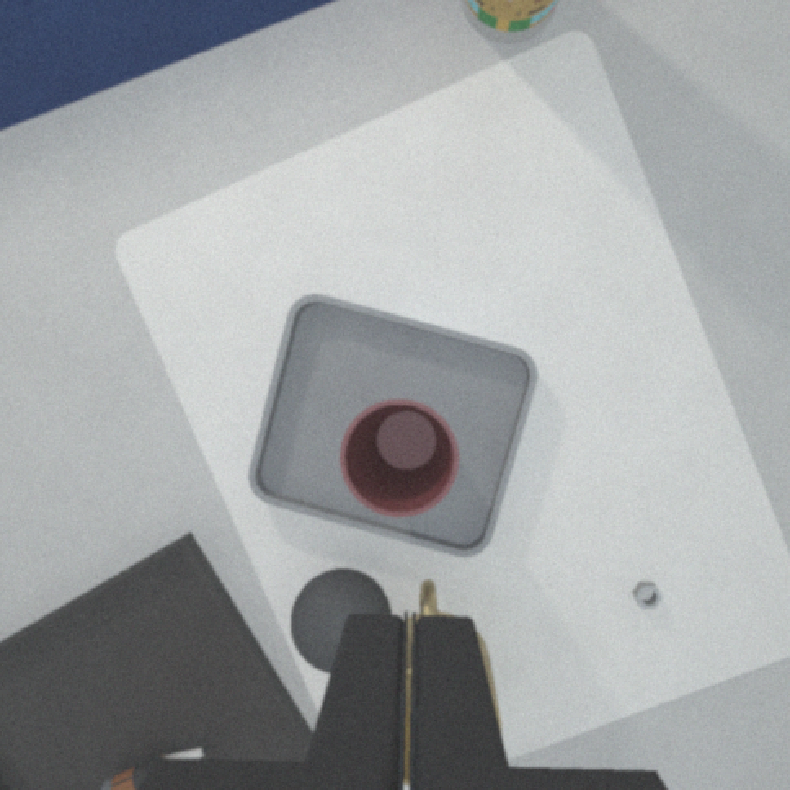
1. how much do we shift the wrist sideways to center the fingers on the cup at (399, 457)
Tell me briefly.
Maybe 0.010 m left.
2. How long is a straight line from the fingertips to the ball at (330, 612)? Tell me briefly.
About 0.284 m.
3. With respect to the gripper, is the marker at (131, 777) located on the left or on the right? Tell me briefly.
Going by the photo, left.
